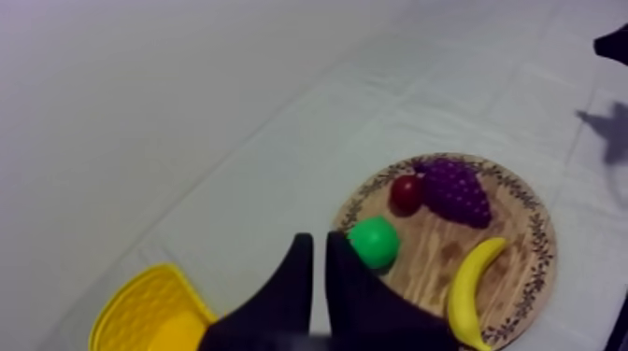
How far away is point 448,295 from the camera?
0.44m

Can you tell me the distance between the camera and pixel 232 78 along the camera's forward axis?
2.256ft

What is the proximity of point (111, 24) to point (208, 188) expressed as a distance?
14.74 inches

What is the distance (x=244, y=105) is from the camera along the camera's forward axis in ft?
2.40

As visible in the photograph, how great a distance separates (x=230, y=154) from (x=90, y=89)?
331mm

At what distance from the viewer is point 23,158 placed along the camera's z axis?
0.47 metres

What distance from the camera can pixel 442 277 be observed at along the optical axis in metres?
0.46

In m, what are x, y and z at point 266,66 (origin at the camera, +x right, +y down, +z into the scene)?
(-0.098, -0.234, 0.728)

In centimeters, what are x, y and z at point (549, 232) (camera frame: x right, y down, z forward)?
(33.1, 7.7, 42.6)

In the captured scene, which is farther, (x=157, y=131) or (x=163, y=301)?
(x=157, y=131)

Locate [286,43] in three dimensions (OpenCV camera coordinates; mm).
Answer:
(-58, -289, 734)

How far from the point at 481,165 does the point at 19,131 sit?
2.532 ft

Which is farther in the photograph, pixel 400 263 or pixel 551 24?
pixel 551 24

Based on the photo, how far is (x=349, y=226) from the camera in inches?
21.55

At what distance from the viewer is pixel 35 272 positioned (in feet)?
1.77

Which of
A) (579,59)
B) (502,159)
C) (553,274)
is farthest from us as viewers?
(579,59)

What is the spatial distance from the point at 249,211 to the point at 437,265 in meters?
0.34

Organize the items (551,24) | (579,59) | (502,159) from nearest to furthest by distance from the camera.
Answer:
(502,159)
(579,59)
(551,24)

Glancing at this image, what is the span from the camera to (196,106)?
2.178 ft

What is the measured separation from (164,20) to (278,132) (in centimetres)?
33.2

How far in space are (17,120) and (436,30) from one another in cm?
94.7

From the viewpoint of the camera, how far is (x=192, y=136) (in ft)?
2.24

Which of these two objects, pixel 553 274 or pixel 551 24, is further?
pixel 551 24
